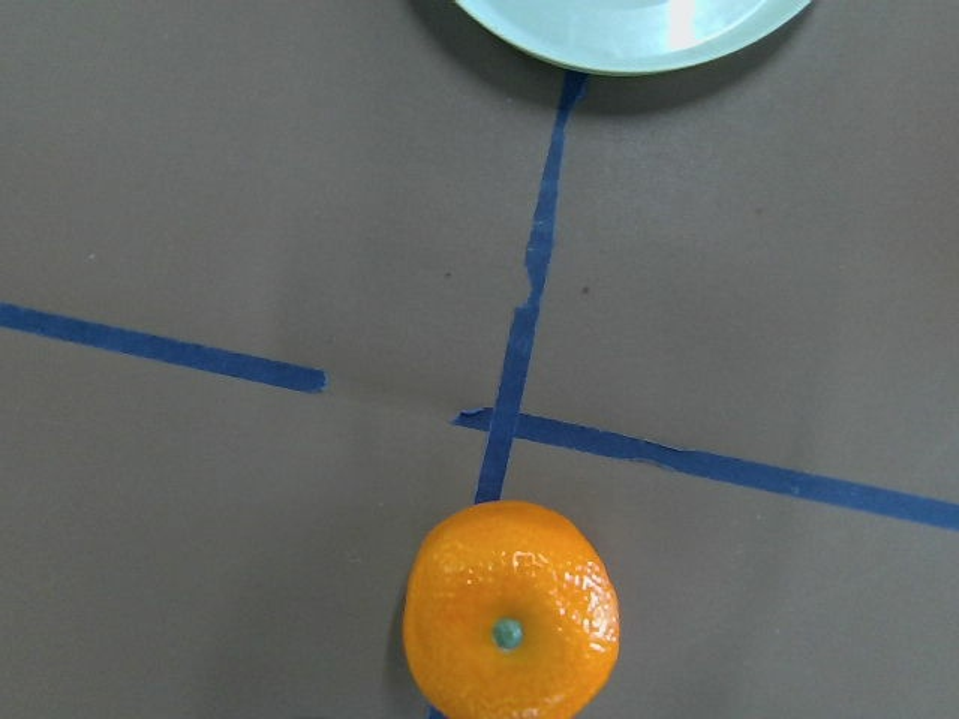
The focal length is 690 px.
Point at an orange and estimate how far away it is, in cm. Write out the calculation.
Location: (511, 614)
Opposite edges: (405, 609), (616, 609)
Size in pixels = 616 - 405 = 211 px
Real size ≈ 6.8 cm
Distance from the camera = focal length * real size / size in pixels = 690 * 6.8 / 211 = 22.2 cm
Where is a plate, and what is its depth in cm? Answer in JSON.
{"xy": [591, 36], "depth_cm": 27.3}
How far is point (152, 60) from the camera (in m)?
0.289
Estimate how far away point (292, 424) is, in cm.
27.6
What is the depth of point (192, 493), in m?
0.276
